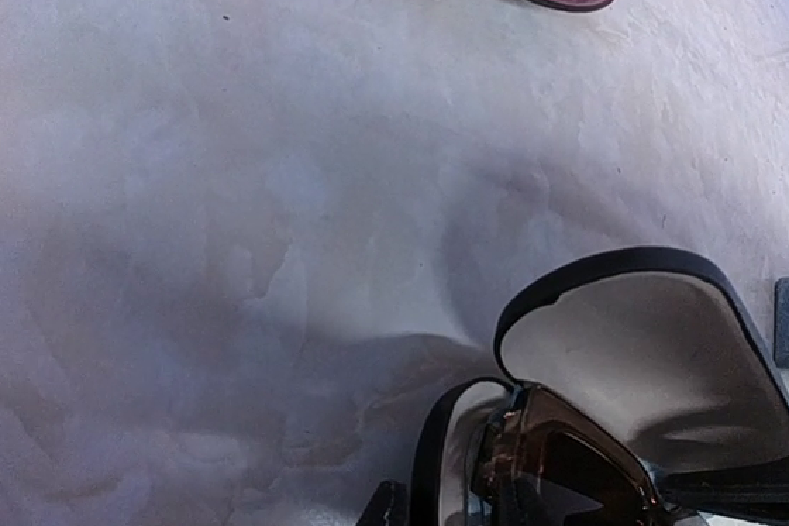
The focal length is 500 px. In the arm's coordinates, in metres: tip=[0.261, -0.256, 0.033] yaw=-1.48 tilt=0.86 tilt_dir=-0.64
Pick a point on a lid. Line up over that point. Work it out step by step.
Lid: at (641, 336)
Spot straight below the gripper: (432, 491)
Error right in the picture: about 0.059 m
Error up in the picture: about 0.032 m
Picture right, in the arm's axes = (cos(yaw), sin(yaw)) = (cos(-1.48), sin(-1.48)) = (0.091, -0.996)
Picture up, in the arm's axes = (-sin(yaw), cos(yaw)) = (0.996, 0.091)
Move = error right * picture right + error up * picture up = 0.059 * (0.091, -0.996) + 0.032 * (0.996, 0.091) = (0.037, -0.056) m
New position = tip + move = (0.261, -0.256) + (0.037, -0.056) = (0.298, -0.312) m
Length of the move = sqrt(0.037^2 + (-0.056)^2) = 0.067 m
Lined up already (within 0.02 m)? 0.067 >= 0.02, so no
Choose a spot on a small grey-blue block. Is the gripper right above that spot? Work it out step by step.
Small grey-blue block: at (786, 288)
Spot straight below the gripper: (432, 491)
Error right in the picture: about 0.310 m
Error up in the picture: about 0.049 m
Picture right, in the arm's axes = (cos(yaw), sin(yaw)) = (cos(-1.48), sin(-1.48)) = (0.091, -0.996)
Picture up, in the arm's axes = (-sin(yaw), cos(yaw)) = (0.996, 0.091)
Move = error right * picture right + error up * picture up = 0.310 * (0.091, -0.996) + 0.049 * (0.996, 0.091) = (0.077, -0.304) m
New position = tip + move = (0.261, -0.256) + (0.077, -0.304) = (0.338, -0.560) m
Length of the move = sqrt(0.077^2 + (-0.304)^2) = 0.314 m
Lined up (within 0.02 m)? 0.314 >= 0.02, so no
